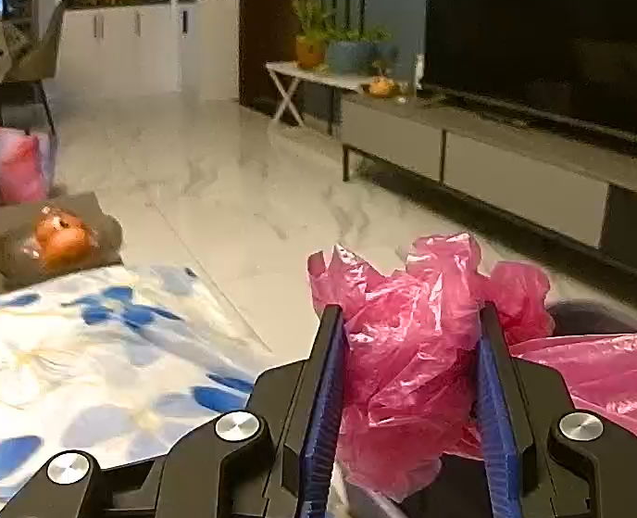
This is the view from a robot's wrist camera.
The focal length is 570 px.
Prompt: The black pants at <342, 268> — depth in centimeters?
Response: I can't tell, because I don't see any black pants.

Prompt: Guess how far the point at <561, 397> is from the lens. (Unit: centimeters)
Response: 8.4 cm

Prompt: Does this frame include the crumpled pink plastic bag?
Response: Yes

Prompt: camera to the point at <198, 120> distance pls
(Unit: centimeters)
Response: 365.2 cm

